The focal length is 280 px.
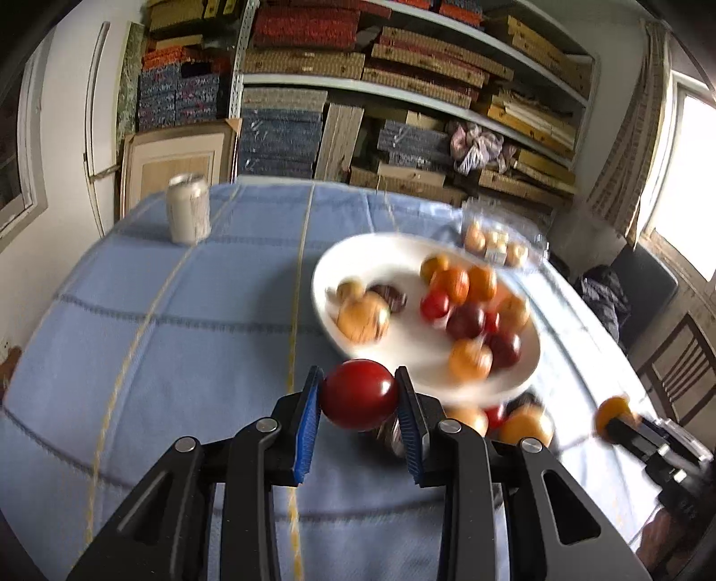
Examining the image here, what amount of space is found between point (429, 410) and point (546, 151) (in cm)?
170.4

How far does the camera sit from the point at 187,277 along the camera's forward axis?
278 millimetres

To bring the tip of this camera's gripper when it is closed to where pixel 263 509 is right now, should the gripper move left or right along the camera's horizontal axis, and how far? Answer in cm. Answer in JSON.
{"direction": "left", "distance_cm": 2.1}

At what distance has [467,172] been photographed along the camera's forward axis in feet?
3.71

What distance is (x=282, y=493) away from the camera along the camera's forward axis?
14.5cm

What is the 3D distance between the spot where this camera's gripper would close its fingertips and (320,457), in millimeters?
87

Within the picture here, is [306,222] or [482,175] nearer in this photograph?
[306,222]

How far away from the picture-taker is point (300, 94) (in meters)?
0.95

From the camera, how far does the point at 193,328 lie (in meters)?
0.23

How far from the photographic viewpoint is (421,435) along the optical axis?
7.7cm

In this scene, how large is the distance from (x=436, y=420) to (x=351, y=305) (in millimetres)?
157

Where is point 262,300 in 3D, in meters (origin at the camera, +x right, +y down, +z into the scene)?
(-0.101, -0.004, 0.276)

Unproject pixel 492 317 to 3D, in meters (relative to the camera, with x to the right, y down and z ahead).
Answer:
(0.142, 0.014, 0.270)

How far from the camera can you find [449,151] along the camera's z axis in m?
1.17

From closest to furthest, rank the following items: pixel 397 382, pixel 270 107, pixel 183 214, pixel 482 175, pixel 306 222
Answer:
pixel 397 382 → pixel 183 214 → pixel 306 222 → pixel 270 107 → pixel 482 175

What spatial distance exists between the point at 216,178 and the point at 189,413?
1.19 meters

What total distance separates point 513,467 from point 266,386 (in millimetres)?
186

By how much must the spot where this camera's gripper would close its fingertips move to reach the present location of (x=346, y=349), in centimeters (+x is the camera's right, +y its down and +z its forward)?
(-1.0, -0.2, 7.1)

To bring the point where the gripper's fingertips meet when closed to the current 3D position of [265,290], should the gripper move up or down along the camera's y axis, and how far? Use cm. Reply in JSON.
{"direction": "up", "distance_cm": 5.0}

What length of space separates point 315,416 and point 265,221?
37.8cm

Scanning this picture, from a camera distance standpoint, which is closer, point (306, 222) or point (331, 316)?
point (331, 316)

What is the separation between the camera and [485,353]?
222 millimetres

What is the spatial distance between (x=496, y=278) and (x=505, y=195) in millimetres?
1235

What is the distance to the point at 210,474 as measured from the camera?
0.205 ft

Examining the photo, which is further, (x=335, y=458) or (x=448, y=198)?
(x=448, y=198)

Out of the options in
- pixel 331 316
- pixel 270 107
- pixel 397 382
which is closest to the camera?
pixel 397 382

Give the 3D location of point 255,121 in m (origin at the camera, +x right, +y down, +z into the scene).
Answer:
(-0.477, -0.840, 0.996)
